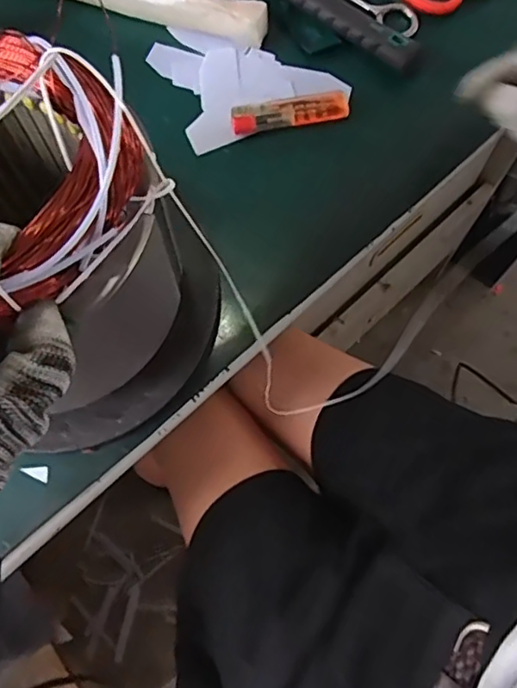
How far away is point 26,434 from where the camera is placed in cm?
21.0

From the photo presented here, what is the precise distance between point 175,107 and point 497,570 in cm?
39.7

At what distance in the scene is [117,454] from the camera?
1.205 feet

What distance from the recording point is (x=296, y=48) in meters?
0.45

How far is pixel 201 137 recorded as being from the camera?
0.43 metres

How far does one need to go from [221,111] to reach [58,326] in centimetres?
26.8

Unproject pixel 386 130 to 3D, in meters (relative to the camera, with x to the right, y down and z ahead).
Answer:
(0.095, -0.160, 0.435)

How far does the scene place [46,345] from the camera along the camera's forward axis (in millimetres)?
216

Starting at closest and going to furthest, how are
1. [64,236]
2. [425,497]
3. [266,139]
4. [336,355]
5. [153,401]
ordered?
[64,236] → [153,401] → [266,139] → [425,497] → [336,355]

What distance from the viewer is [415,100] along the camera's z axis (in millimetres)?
433

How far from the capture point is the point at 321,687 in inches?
17.16

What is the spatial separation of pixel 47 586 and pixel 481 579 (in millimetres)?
777

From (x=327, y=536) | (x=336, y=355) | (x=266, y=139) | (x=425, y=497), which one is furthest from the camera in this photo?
(x=336, y=355)

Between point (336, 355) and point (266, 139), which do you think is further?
point (336, 355)

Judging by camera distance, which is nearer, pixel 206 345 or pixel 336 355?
pixel 206 345

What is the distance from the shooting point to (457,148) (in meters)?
0.43

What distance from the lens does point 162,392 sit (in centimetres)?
36.4

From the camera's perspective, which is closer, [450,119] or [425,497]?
[450,119]

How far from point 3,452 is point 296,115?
12.75 inches

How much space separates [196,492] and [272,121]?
0.35 metres

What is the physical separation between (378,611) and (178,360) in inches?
9.26

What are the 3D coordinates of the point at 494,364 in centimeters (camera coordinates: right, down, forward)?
(43.1, 3.4, 112.5)

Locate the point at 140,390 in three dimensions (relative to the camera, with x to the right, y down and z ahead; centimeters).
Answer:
(-7.2, 2.7, 36.3)
